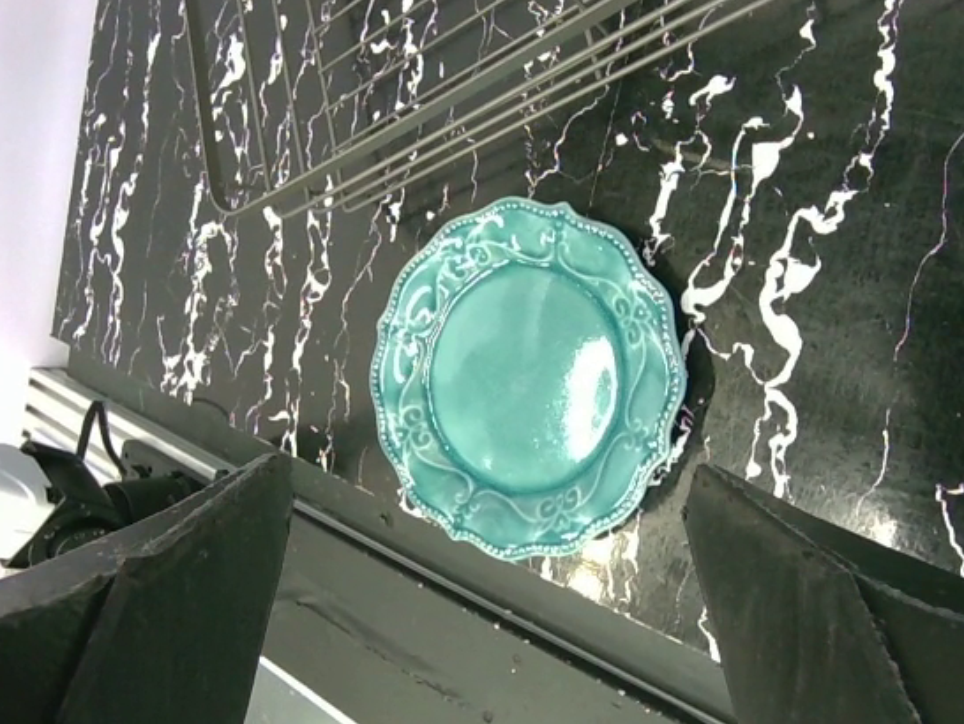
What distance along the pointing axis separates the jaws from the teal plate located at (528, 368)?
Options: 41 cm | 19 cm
19 cm
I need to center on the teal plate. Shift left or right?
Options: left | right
right
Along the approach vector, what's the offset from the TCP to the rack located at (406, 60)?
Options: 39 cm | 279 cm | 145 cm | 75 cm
39 cm
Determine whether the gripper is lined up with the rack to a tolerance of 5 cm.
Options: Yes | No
No
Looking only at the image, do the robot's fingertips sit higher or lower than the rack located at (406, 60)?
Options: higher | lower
lower
